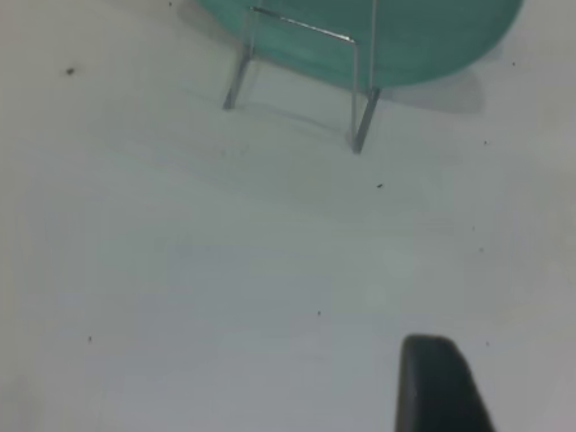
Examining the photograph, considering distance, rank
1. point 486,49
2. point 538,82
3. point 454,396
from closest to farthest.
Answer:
point 454,396, point 486,49, point 538,82

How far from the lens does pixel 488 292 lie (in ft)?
1.449

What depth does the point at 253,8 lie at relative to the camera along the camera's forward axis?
1.511ft

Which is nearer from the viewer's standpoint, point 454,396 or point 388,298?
point 454,396

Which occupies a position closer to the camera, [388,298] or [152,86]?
[388,298]

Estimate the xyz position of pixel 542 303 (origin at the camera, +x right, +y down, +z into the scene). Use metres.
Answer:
(0.139, 0.048, 0.441)

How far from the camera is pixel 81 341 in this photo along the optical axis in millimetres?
423

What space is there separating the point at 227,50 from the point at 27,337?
0.214 meters

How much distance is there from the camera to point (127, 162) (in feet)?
1.522

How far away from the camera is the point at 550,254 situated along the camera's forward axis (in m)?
0.451

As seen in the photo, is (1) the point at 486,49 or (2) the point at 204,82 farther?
(2) the point at 204,82

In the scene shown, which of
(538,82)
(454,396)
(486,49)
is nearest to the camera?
(454,396)

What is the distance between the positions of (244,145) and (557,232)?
0.613 feet

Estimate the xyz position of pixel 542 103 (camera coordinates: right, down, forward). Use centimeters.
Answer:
(15.4, -6.9, 48.8)

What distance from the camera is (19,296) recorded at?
43.1 centimetres

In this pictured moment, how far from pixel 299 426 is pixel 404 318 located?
0.269 ft

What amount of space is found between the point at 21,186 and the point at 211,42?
150 millimetres

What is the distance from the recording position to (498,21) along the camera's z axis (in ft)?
1.321

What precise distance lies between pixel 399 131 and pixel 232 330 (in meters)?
0.158

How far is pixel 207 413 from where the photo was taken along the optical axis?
0.411m

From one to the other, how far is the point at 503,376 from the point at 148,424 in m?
0.189

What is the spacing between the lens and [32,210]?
0.450 m

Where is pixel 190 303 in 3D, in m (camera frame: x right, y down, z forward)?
(-0.054, 0.049, 0.433)
